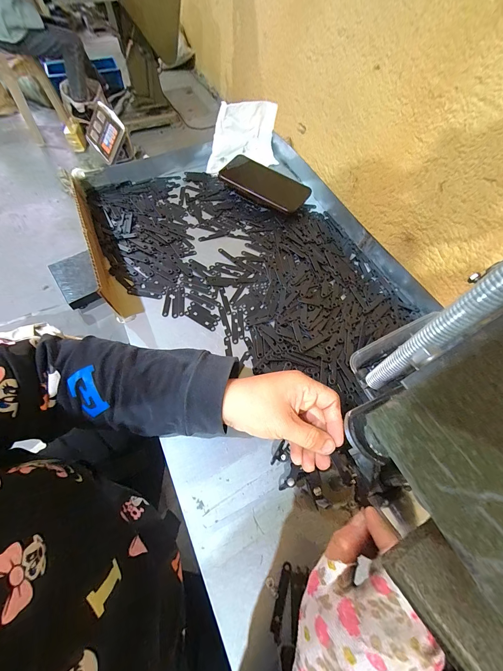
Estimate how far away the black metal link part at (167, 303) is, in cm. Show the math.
Edge pixels: (169, 293), (165, 316)
Actual size: about 3.6 cm
Size in the image = sqrt((169 - 165)^2 + (316 - 293)^2) = 23 px
Focal length: about 280 px
Distance from the camera = focal length * actual size / size in the image = 280 * 3.6 / 23 = 43.8 cm
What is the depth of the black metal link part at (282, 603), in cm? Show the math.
Edge pixels: (288, 562), (274, 641)
Actual size: about 7.2 cm
Size in the image = sqrt((288 - 274)^2 + (641 - 562)^2) = 80 px
Distance from the camera = focal length * actual size / size in the image = 280 * 7.2 / 80 = 25.2 cm
